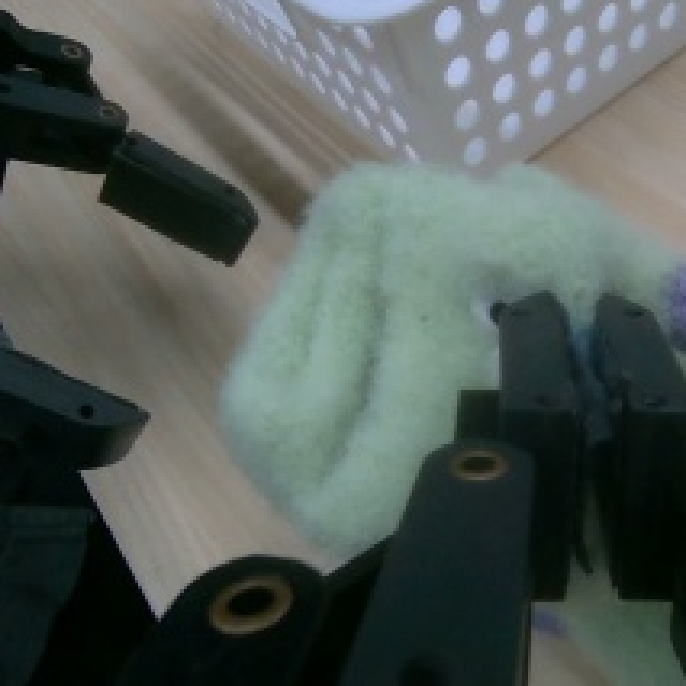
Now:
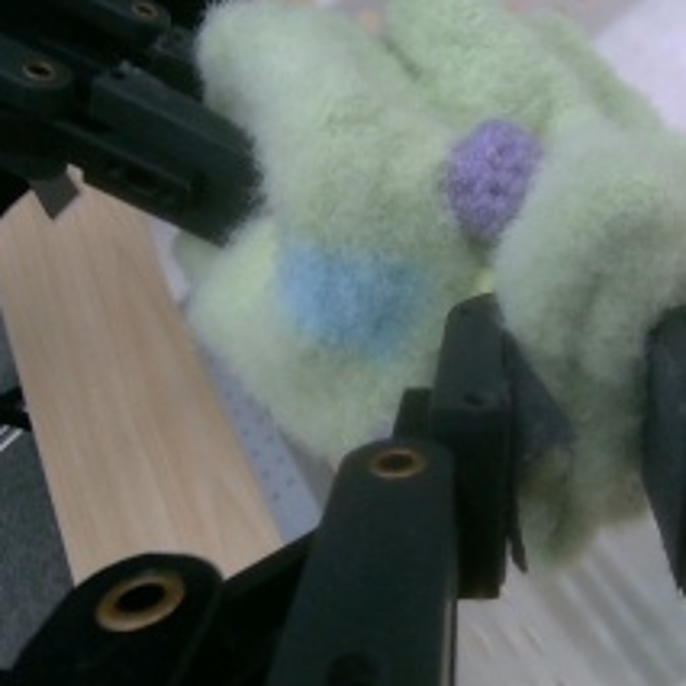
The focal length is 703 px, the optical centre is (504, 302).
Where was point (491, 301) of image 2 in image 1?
moved
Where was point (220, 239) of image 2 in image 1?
moved
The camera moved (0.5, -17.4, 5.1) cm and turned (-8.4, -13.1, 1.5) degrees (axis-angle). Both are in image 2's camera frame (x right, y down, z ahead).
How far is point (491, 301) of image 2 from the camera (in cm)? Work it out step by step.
Same point in image 1: it moved, so can't triangulate
Depth ≈ 9.5 cm
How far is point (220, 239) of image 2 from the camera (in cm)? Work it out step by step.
Same point in image 1: it moved, so can't triangulate
Depth ≈ 12.9 cm
